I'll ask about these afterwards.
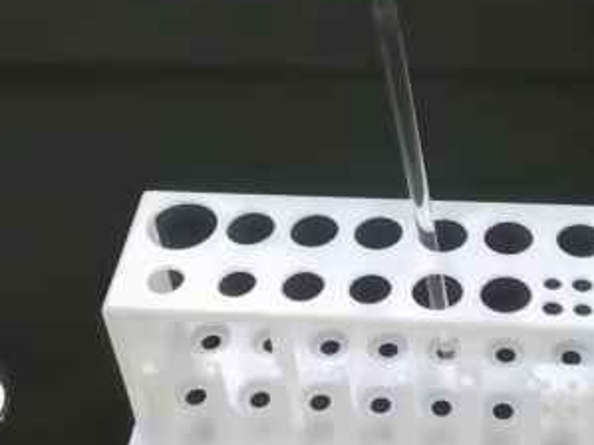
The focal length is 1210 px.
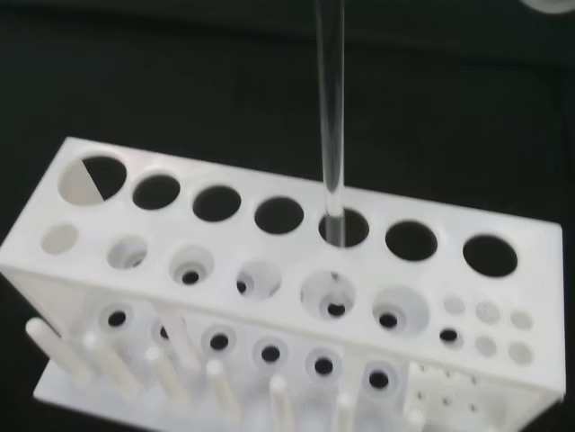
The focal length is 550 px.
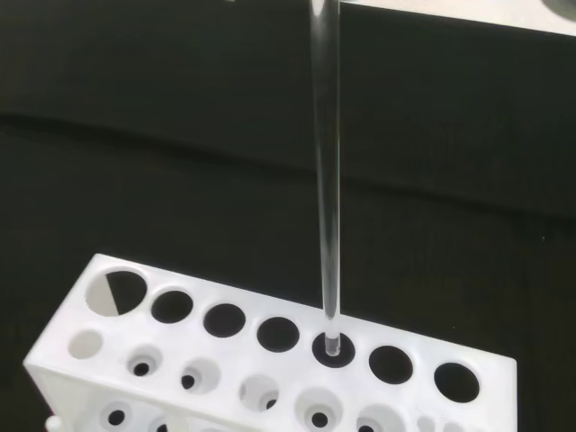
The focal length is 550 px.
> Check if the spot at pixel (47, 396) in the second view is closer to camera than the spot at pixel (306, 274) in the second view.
no
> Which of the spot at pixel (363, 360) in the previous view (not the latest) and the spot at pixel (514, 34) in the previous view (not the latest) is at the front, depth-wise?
The spot at pixel (363, 360) in the previous view (not the latest) sits closer.
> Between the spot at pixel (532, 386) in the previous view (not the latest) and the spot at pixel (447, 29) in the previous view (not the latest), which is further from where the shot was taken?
the spot at pixel (447, 29) in the previous view (not the latest)
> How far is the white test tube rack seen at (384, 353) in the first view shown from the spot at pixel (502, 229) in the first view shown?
Around 7.6cm, point to point.
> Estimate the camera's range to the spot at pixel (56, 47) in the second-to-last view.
The spot at pixel (56, 47) in the second-to-last view sits about 43.6cm away.
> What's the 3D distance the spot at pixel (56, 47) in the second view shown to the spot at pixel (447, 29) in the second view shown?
Roughly 30.9cm.
